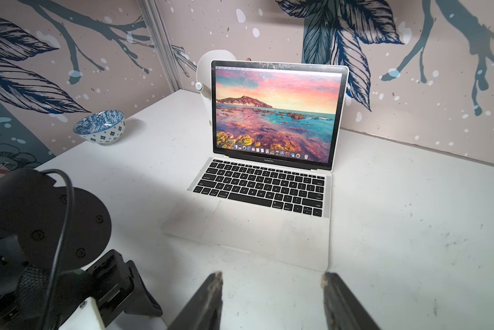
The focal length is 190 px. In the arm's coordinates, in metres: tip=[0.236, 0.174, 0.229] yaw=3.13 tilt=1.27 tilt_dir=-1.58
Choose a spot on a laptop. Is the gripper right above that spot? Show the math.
Laptop: pixel (254, 204)
Going straight down, the gripper lands: below the image
Gap right in the image ≈ -0.041 m
Gap up in the image ≈ 0.214 m
Image right, in the arm's axes = (cos(yaw), sin(yaw)) = (cos(3.13), sin(3.13)) = (-1.000, 0.012)
Image up, in the arm's axes = (-sin(yaw), cos(yaw)) = (-0.012, -1.000)
Move = gap right · image right + gap up · image up = -0.041 · (-1.000, 0.012) + 0.214 · (-0.012, -1.000) = (0.038, -0.214) m
Goal = tip + move = (0.236, 0.174) + (0.038, -0.214) = (0.274, -0.040) m
Length of the move = √(0.038² + (-0.214)²) = 0.217 m
Lined up (within 0.02 m)? 0.217 ≥ 0.02, so no
